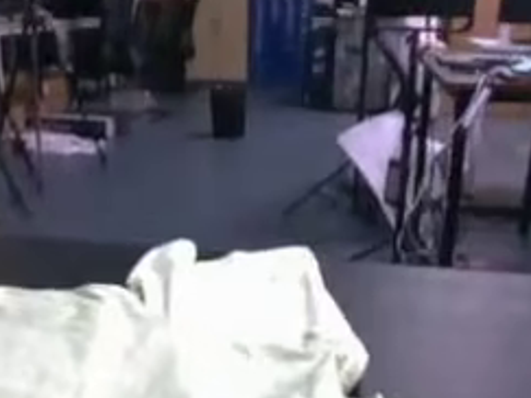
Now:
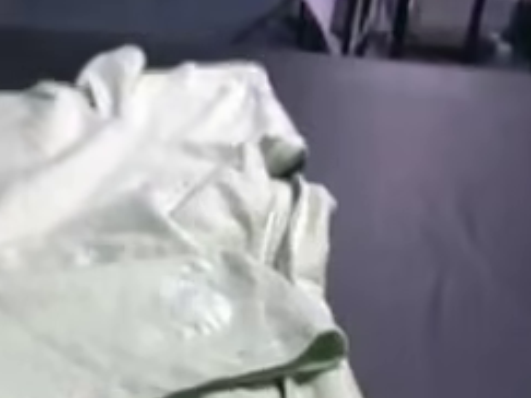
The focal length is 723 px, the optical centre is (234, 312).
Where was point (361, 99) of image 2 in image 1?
[412, 324]
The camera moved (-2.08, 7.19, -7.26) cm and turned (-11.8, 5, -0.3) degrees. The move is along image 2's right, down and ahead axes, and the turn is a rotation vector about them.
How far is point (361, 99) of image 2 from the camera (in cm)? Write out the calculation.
Match in image 1: (412, 324)
Lens distortion: small
Without the rotation = (412, 324) rotated by (11.8, -5, 0.3) degrees = (349, 175)
Shift in y = 175 - 99 = 76 px
Pixels from centre = 175 - 312 = -137 px
Depth = (focal length * move down - pixels from centre * move ahead) / shift = (723 * 7.19 - (-137) * (-7.26)) / 76 = (5198.37 - 994.62) / 76 = 4203.75 / 76 = 55.3 cm
